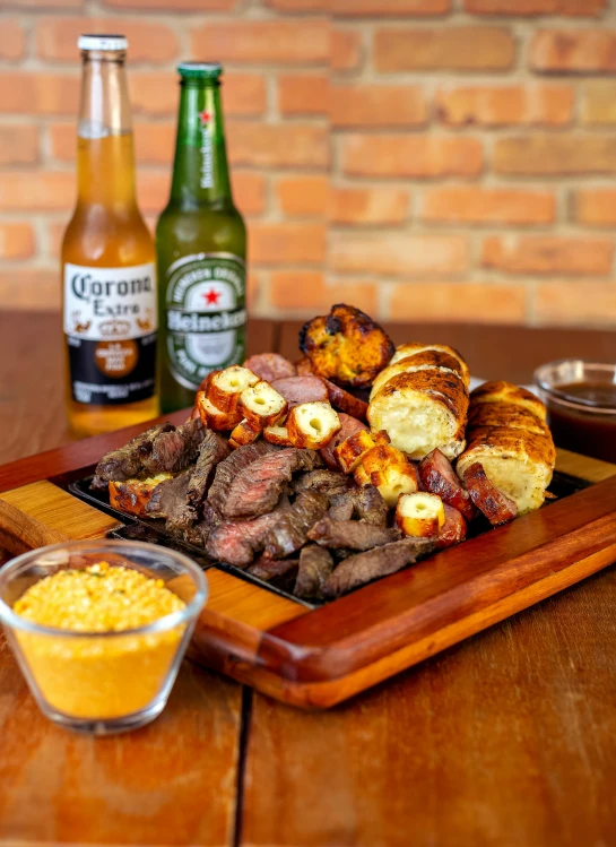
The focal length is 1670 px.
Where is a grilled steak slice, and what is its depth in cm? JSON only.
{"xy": [375, 564], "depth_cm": 79.3}
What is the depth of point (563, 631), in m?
0.82
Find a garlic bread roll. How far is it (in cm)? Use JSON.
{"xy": [510, 443], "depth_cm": 87.5}
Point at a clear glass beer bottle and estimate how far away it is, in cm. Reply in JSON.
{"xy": [106, 259], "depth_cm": 102.5}
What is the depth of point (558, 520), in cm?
86.1
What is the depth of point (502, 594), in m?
0.80
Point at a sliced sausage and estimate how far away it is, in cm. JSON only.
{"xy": [444, 483], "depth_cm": 84.8}
